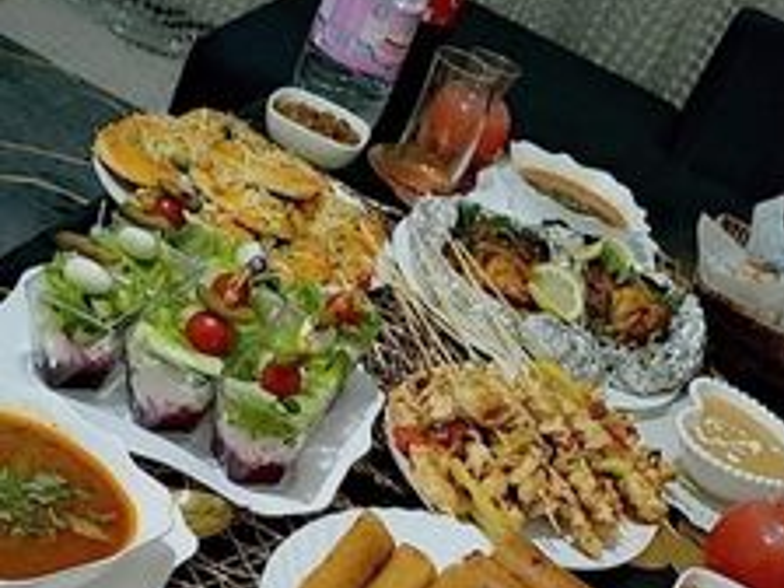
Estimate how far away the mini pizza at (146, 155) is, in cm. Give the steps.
Opposite edges: (92, 150), (188, 151)
Real size ≈ 10.8 cm
Size in the image = √((188 - 92)² + (151 - 150)²) = 96 px
Focal length ≈ 1440 px
Distance from the camera = focal length × real size / size in the image = 1440 × 10.8 / 96 = 162.0 cm
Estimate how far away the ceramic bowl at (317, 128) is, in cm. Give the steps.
Opposite edges: (266, 101), (363, 151)
Real size ≈ 14.0 cm
Size in the image = √((363 - 266)² + (151 - 101)²) = 109 px
Distance from the camera = focal length × real size / size in the image = 1440 × 14.0 / 109 = 185.0 cm
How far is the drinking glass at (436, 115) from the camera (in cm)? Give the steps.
Opposite edges: (498, 57), (403, 201)
Real size ≈ 23.4 cm
Size in the image = √((498 - 403)² + (201 - 57)²) = 173 px
Distance from the camera = focal length × real size / size in the image = 1440 × 23.4 / 173 = 194.8 cm
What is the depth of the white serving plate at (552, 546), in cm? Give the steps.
Opposite edges: (386, 444), (645, 554)
Real size ≈ 28.3 cm
Size in the image = √((645 - 386)² + (554 - 444)²) = 281 px
Distance from the camera = focal length × real size / size in the image = 1440 × 28.3 / 281 = 145.0 cm
